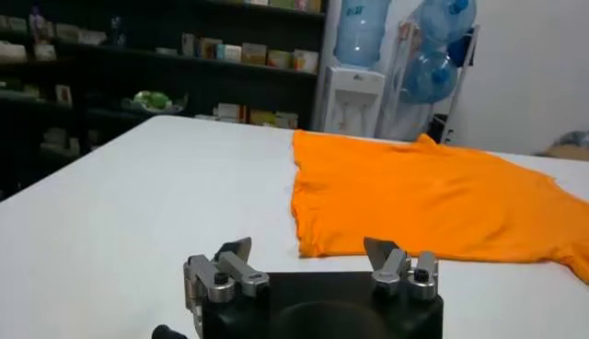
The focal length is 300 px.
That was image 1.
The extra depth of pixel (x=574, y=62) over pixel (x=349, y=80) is 30.8 centimetres.
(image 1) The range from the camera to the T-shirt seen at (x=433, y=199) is 48.3 centimetres.
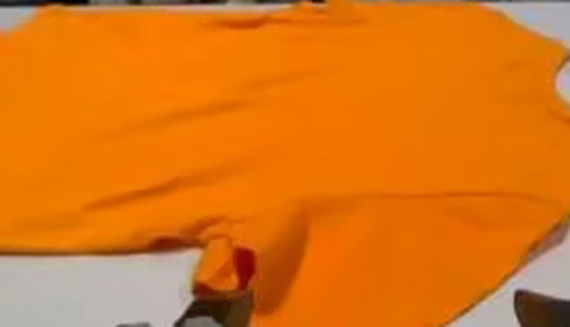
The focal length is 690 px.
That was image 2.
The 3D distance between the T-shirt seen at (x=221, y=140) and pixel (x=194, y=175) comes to 4.8 centimetres.
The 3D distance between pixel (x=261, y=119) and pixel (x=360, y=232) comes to 17.3 centimetres.
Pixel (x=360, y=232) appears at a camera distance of 34.6 centimetres.
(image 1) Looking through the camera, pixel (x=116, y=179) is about 43.3 centimetres away.
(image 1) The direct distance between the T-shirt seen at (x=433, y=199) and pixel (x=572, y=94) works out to 228.1 centimetres.
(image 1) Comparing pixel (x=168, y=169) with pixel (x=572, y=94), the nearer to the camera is pixel (x=168, y=169).
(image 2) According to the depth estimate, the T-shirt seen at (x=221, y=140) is 47.0 centimetres from the camera.
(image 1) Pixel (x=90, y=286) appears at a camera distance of 25.6 centimetres.
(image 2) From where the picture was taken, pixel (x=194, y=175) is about 42.9 centimetres away.
